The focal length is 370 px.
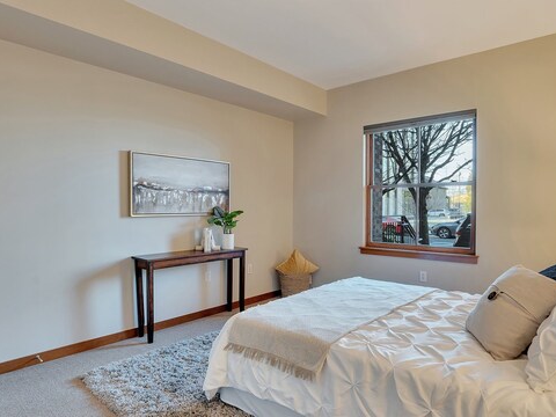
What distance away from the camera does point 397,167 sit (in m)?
4.31

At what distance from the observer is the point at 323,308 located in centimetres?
233

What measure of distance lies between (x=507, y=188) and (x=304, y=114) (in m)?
2.38

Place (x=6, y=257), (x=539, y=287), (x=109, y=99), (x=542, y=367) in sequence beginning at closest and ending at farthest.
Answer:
1. (x=542, y=367)
2. (x=539, y=287)
3. (x=6, y=257)
4. (x=109, y=99)

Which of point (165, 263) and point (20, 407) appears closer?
point (20, 407)

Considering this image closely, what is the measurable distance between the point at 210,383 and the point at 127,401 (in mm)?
544

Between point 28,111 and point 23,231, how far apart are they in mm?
908

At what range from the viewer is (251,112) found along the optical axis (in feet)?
15.0

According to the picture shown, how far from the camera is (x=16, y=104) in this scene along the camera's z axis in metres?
2.77

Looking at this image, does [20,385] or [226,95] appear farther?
[226,95]

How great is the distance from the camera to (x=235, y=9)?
281 cm

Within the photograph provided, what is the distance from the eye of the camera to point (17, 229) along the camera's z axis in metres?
2.78

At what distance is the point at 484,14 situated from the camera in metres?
2.89

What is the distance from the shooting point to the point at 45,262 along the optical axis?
293 cm

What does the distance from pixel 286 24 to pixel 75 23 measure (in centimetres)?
156

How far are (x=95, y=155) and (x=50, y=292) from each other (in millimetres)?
1176

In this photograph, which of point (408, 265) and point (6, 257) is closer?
point (6, 257)

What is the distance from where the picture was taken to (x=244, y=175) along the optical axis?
4494 mm

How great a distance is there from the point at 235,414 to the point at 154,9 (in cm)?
285

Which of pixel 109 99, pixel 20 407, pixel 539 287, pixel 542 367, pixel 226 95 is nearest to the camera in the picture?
pixel 542 367

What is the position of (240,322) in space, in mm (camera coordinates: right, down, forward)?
(-220, 666, 2175)

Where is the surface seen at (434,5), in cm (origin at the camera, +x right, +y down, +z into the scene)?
(116, -151, 277)

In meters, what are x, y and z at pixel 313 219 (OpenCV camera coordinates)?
(0.46, 0.14, 4.90)
